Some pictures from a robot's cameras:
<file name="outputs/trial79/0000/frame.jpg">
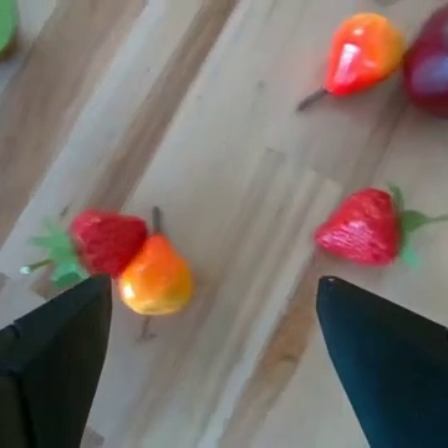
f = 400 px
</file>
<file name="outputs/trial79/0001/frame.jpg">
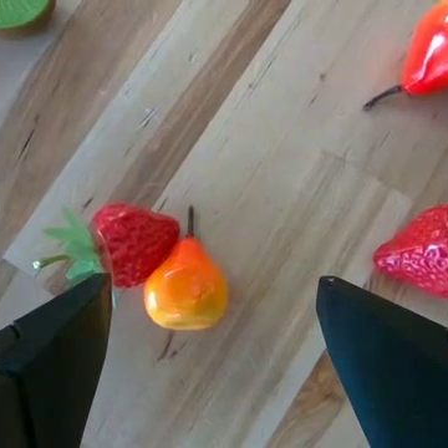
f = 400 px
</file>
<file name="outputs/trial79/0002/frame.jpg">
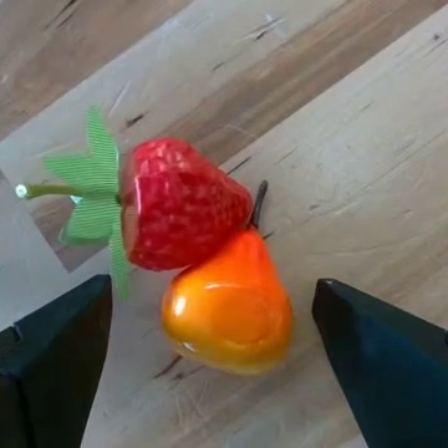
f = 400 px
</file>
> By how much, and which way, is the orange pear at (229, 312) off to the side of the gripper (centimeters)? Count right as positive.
+0.1
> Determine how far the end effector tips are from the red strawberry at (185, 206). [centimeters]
3.4
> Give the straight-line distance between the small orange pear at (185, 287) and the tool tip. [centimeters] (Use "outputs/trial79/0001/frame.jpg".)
2.8
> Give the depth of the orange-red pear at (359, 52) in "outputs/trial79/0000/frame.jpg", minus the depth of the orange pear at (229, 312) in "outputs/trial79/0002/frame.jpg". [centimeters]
9.2
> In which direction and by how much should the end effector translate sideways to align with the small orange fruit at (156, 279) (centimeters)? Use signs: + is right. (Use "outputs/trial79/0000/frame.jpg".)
-1.8
